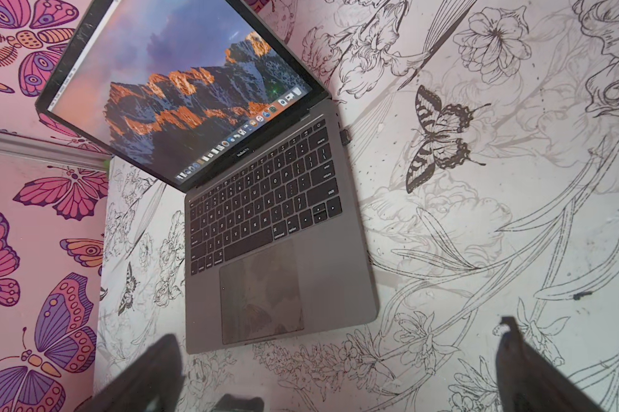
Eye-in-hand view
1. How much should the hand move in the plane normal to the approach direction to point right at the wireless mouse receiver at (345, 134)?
right: 7 millimetres, down: 29 millimetres
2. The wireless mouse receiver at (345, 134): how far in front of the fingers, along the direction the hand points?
about 249 millimetres
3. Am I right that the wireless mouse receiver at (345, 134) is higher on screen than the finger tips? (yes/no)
yes
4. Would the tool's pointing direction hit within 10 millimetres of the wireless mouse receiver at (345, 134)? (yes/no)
no
